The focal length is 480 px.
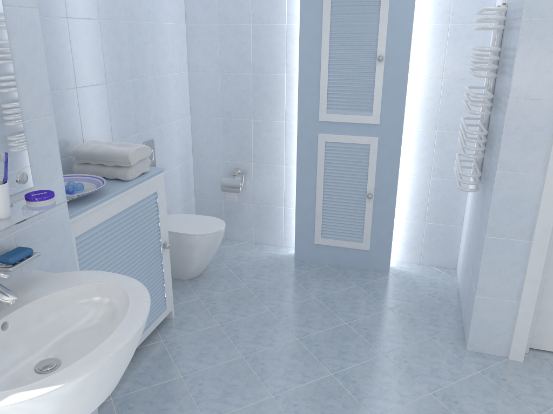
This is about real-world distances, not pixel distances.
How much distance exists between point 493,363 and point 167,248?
1827 millimetres

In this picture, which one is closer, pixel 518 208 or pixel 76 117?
pixel 518 208

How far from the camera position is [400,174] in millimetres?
3376

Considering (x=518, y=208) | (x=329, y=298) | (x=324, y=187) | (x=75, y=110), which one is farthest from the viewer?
(x=324, y=187)

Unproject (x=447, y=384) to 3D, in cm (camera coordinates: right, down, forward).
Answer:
(83, 86, 232)

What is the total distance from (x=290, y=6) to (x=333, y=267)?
1841 mm

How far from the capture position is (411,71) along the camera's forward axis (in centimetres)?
314

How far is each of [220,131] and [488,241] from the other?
2105 mm

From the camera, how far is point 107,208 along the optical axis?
212cm

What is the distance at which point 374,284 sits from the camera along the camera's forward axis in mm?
3254

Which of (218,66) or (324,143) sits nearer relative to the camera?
(324,143)

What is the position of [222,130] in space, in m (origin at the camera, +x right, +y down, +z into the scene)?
(-0.41, -0.58, 3.66)

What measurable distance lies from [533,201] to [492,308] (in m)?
0.60

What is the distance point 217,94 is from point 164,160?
0.65 meters

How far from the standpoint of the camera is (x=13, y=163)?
1.47m

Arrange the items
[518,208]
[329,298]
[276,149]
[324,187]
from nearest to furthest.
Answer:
[518,208]
[329,298]
[324,187]
[276,149]

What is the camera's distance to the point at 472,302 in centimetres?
256

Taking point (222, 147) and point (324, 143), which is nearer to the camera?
point (324, 143)

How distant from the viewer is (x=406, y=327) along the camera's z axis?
109 inches

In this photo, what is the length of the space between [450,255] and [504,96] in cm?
150

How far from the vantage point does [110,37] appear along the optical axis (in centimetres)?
266

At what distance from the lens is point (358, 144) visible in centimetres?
319

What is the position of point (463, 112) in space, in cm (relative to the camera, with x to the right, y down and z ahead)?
(122, -62, 313)
